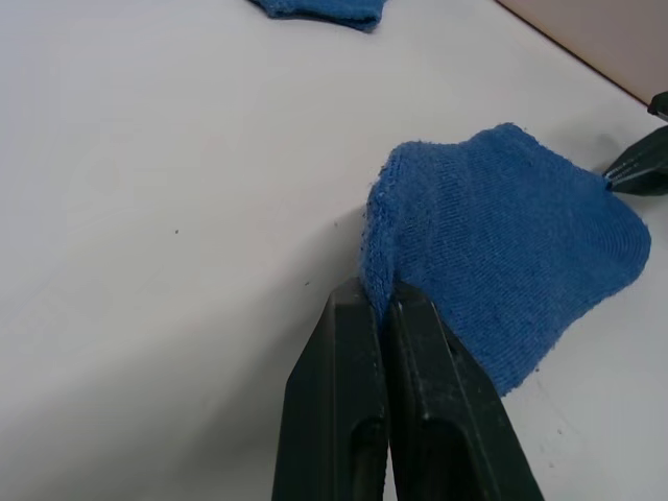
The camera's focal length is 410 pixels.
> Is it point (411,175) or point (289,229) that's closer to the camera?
Point (411,175) is nearer.
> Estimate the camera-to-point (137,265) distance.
About 120mm.
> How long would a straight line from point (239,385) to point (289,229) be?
About 57mm, straight-line.
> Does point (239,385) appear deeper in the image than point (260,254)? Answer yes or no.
no
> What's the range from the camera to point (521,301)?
Depth: 129mm.
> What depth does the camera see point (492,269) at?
It's roughly 129mm from the lens.
